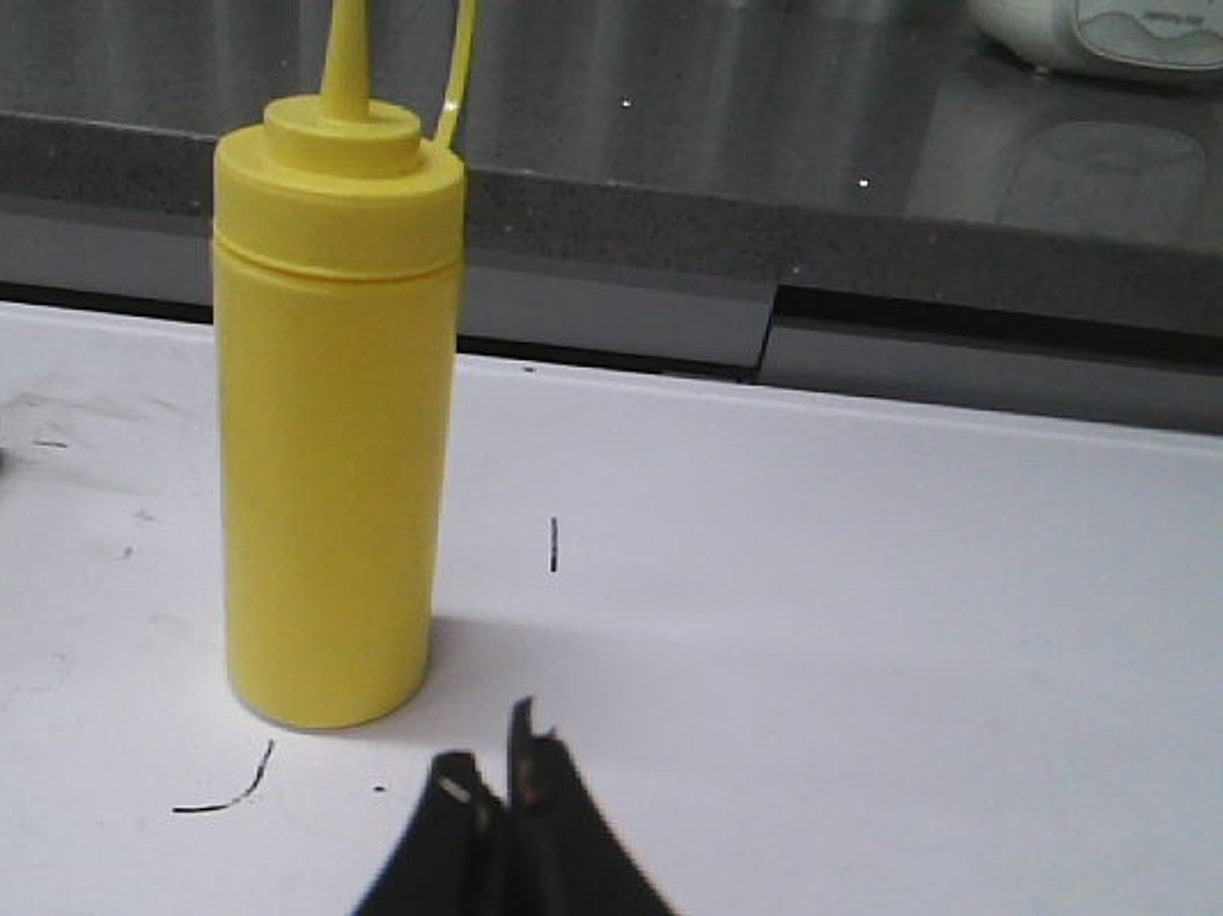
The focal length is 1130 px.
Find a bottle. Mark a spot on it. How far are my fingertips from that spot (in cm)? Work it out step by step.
Where the fingertips would meet: at (510, 835), depth ≈ 11.7 cm
Bottle: at (331, 425), depth ≈ 27.9 cm
Ahead = object depth - fingertip depth = 27.9 - 11.7 = 16.2 cm
Right of the fingertips ≈ -4.0 cm
Down from the fingertips ≈ -5.6 cm
Straight-line distance = √(ahead² + right² + down²) = √(16.2² + (-4.0)² + (-5.6)²) = 17.6 cm
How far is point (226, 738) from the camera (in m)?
0.33
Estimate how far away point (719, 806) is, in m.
0.33
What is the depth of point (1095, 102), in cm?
80.2
